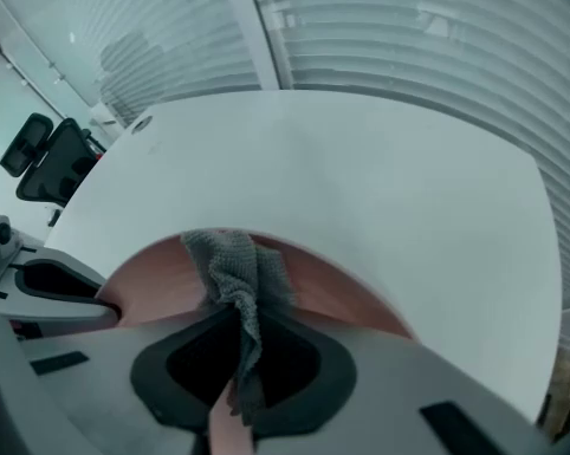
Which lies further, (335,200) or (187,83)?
(187,83)

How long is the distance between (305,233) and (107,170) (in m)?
0.414

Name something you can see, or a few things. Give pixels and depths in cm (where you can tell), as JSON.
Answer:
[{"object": "grey cloth", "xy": [234, 271], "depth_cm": 10.3}, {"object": "plate", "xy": [316, 280]}]

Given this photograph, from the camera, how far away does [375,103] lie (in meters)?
0.176

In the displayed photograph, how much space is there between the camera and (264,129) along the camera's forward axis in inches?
7.50

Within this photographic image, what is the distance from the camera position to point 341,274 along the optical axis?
0.318 ft

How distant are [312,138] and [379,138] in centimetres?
6.5

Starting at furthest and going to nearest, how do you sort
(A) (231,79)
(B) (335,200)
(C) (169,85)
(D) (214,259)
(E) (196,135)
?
(C) (169,85) → (A) (231,79) → (E) (196,135) → (B) (335,200) → (D) (214,259)

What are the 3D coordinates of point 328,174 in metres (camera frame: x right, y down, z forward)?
(0.038, -0.045, 0.152)

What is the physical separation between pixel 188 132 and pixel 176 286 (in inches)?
8.91

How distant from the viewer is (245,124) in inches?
7.97

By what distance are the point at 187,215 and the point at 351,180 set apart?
15.8 centimetres

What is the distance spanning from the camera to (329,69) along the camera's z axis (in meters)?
0.193

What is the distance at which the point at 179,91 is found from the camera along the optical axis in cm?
31.2

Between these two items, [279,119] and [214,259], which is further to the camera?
[279,119]

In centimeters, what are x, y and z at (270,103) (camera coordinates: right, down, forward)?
(-1.5, -16.9, 21.1)

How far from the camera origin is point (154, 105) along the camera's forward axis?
0.340 meters

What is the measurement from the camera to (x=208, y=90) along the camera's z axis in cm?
29.0
